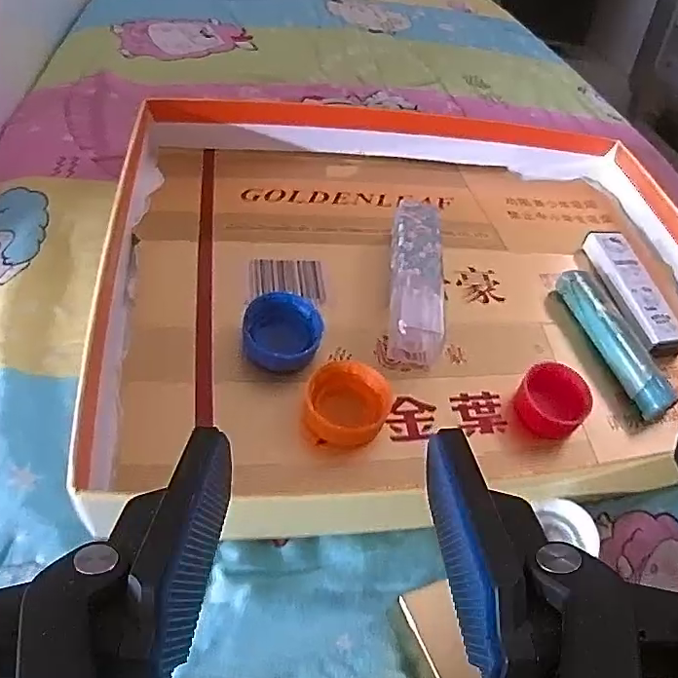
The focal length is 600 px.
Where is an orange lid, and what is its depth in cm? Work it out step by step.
Pixel: (346, 404)
Edges: (304, 398), (389, 409)
Size in pixels = √((389 − 304)² + (409 − 398)²) = 86 px
True size ≈ 3.1 cm
Depth = focal length × true size / size in pixels = 600 × 3.1 / 86 = 21.6 cm
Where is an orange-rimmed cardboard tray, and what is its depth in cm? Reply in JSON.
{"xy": [238, 198], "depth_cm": 30.1}
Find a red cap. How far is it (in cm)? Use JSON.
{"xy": [551, 400], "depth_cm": 23.2}
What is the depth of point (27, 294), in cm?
23.3
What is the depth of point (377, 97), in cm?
41.5
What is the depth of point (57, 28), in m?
0.464
